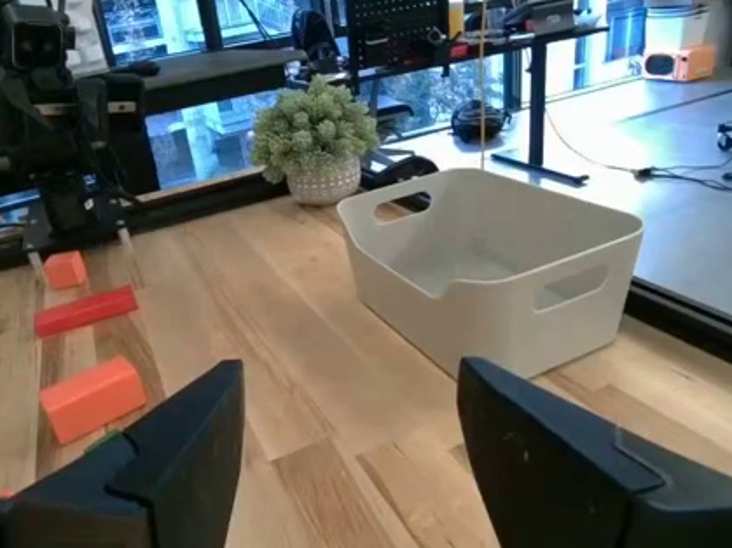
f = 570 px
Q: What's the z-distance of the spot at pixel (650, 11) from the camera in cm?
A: About 498 centimetres from the camera.
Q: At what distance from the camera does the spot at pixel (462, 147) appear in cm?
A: Depth: 415 centimetres.
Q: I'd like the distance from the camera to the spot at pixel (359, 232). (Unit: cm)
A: Looks like 49 centimetres.
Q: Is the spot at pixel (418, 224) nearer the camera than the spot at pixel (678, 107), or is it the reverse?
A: Going with the spot at pixel (418, 224).
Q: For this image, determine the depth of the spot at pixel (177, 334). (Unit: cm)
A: The camera is 46 centimetres from the spot at pixel (177, 334).
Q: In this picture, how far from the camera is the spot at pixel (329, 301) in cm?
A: 49 centimetres, roughly.
